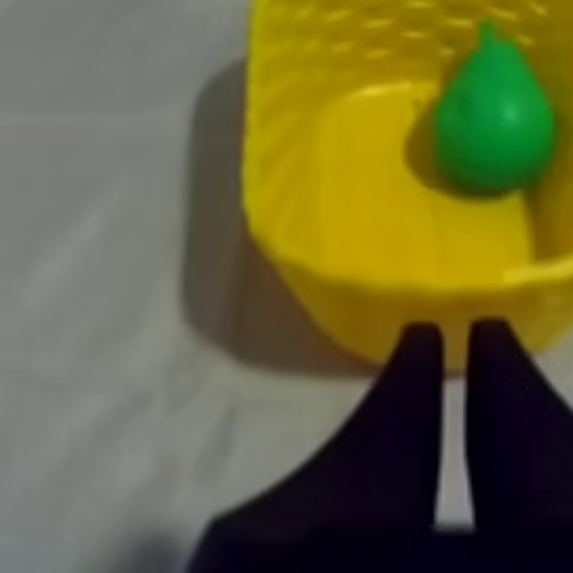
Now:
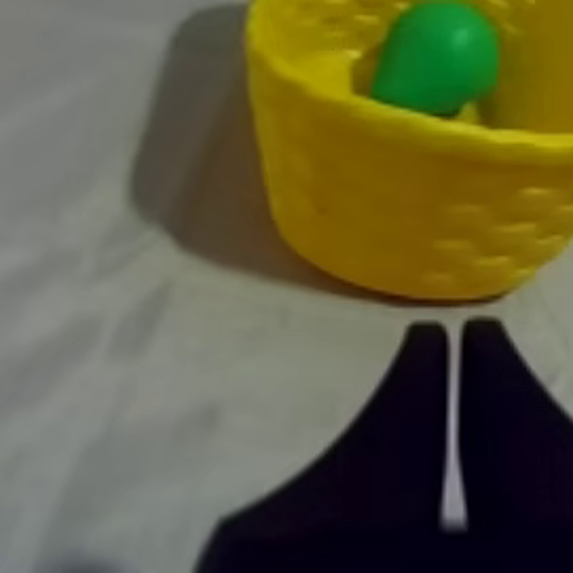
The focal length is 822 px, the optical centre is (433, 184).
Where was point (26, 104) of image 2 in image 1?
[69, 234]
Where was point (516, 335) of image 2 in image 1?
[562, 384]
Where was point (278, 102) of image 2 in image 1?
[292, 270]
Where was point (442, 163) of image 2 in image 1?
[451, 305]
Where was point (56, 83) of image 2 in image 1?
[91, 201]
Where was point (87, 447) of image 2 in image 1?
out of view
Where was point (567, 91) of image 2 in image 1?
out of view
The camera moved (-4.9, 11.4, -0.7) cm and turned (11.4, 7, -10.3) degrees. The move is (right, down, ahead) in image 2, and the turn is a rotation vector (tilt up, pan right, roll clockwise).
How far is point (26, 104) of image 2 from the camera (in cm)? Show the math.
In image 1: (69, 234)
Lens distortion: too large to triangulate
Depth ≈ 41.1 cm
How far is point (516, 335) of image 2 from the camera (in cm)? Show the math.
In image 1: (562, 384)
Lens distortion: too large to triangulate
Depth ≈ 38.9 cm
